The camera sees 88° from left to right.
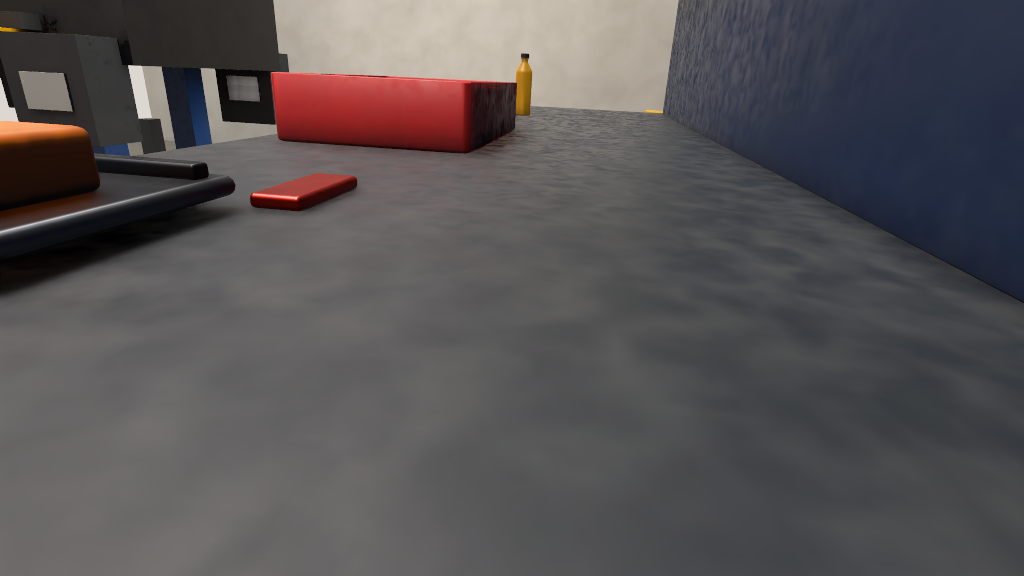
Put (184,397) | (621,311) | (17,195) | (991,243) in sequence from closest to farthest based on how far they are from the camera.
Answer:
(184,397) < (621,311) < (17,195) < (991,243)

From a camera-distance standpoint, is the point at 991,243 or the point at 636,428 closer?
the point at 636,428

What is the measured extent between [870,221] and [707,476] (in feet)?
1.57

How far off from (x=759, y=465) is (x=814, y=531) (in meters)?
0.03

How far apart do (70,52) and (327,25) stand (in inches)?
162.27

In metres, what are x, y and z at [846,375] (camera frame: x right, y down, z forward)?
(0.151, 0.040, 0.241)

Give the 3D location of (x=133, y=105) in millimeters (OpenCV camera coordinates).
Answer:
(-2086, -1006, 2939)

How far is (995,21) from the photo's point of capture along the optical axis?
0.39 meters

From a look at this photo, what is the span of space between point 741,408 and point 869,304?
174 mm

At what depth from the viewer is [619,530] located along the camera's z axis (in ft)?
0.50

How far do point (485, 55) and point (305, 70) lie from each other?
7.352 ft

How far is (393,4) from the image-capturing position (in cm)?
606.1

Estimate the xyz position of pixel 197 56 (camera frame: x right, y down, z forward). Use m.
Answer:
(-1.929, -1.420, 3.271)

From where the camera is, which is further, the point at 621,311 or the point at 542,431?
the point at 621,311

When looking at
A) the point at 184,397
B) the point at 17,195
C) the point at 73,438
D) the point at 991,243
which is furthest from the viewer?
the point at 991,243

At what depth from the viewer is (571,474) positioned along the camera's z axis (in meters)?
0.17

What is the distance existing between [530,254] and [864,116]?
432 mm

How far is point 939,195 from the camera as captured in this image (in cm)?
43.0

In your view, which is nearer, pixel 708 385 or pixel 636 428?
pixel 636 428

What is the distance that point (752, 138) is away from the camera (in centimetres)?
96.7

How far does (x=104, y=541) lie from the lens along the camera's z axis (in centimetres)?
14.0

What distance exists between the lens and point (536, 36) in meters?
5.94

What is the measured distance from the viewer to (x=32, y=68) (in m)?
2.67
